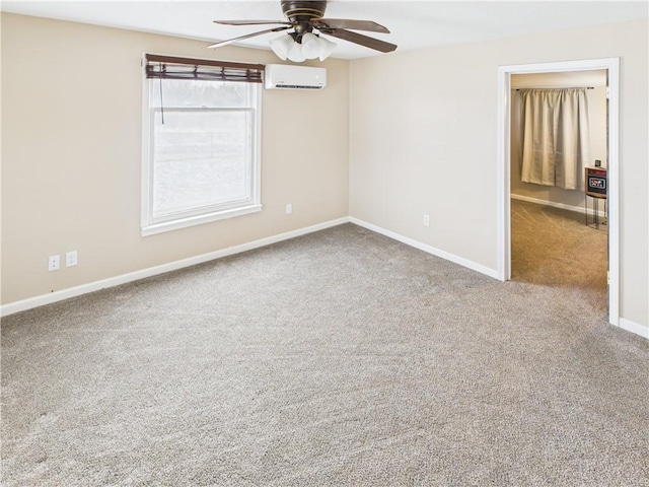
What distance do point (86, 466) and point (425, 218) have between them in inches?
153

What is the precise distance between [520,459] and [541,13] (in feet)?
8.98

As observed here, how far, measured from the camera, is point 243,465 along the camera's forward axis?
1.83 metres

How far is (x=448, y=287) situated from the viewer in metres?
3.78

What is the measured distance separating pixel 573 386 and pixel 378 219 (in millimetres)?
3342

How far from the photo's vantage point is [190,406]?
7.26 feet

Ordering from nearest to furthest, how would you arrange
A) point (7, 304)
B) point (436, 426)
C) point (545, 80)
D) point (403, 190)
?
point (436, 426), point (7, 304), point (403, 190), point (545, 80)

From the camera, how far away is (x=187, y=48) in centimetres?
385

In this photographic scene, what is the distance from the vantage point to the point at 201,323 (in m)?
3.13

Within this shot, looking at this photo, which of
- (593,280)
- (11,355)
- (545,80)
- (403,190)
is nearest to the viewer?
(11,355)

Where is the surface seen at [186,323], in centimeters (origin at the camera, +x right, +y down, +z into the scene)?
(-105, 61, 313)

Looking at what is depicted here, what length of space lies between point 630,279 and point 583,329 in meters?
0.50

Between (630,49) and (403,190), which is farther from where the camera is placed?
(403,190)

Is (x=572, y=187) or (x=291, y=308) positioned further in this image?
(x=572, y=187)

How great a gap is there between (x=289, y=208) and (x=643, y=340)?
3.65 meters

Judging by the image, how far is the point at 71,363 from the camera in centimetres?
258

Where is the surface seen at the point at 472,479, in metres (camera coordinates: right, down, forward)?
(0.63, 1.00, 1.74)

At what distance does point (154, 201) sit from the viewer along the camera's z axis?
3969mm

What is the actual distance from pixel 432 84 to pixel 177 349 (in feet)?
11.8

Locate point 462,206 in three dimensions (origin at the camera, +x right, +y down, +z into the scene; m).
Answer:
(1.44, -0.38, 4.27)

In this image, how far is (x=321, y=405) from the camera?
2.22 m

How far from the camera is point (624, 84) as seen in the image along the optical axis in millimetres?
2875
